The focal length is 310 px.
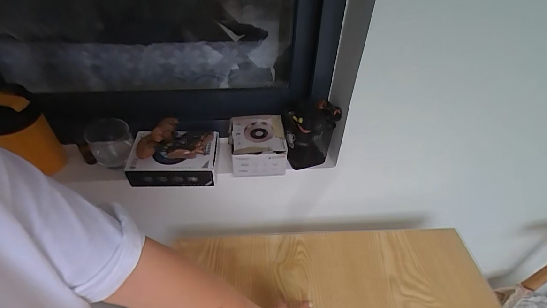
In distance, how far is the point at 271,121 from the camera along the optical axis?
1.937ft

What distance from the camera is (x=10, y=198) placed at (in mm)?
215

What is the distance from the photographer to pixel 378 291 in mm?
572

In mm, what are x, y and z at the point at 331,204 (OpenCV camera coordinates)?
(131, 112, 696)

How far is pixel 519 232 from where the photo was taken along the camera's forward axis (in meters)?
0.86

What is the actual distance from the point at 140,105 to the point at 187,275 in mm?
413

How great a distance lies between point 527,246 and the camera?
90.5 cm

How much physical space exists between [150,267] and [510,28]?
2.487ft

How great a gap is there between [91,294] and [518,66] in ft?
2.80

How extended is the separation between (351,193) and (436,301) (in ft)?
0.82

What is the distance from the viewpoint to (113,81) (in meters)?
0.89

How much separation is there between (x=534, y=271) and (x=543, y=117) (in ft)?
1.73

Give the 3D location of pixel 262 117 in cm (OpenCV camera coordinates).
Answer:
(-2.2, -7.0, 59.0)

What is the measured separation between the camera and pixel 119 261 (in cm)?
28.2

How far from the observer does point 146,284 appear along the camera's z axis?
306mm

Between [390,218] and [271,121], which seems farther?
[390,218]

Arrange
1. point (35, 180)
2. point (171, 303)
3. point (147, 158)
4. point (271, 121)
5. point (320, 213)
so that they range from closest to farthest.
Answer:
point (35, 180) < point (171, 303) < point (147, 158) < point (271, 121) < point (320, 213)

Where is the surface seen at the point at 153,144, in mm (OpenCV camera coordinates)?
(-204, -16, 526)

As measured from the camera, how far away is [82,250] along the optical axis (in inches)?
10.08

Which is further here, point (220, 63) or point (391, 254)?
point (220, 63)

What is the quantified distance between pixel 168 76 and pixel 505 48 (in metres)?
0.84

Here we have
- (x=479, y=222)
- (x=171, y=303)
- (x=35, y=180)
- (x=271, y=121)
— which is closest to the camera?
(x=35, y=180)
